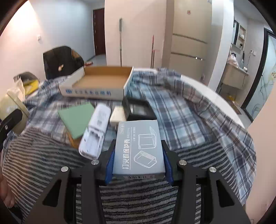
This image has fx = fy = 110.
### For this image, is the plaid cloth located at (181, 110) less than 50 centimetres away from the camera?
Yes.

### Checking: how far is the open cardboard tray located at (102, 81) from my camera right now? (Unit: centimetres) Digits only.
38.1

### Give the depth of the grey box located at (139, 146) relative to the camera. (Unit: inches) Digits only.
3.8

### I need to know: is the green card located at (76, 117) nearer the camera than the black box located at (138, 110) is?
Yes.

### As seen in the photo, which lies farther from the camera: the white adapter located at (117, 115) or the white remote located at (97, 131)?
white adapter

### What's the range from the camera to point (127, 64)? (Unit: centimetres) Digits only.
162.6

